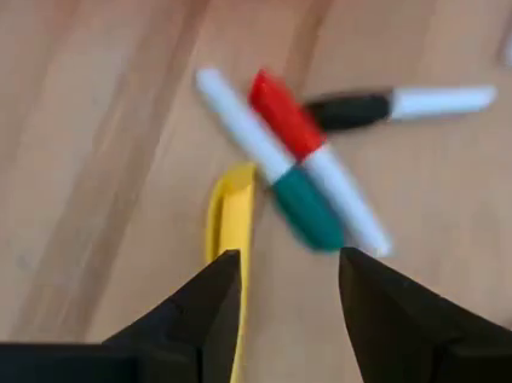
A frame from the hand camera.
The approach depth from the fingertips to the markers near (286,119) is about 0.059 metres.
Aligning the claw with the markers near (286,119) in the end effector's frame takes 0.004 metres right and 0.030 metres up.
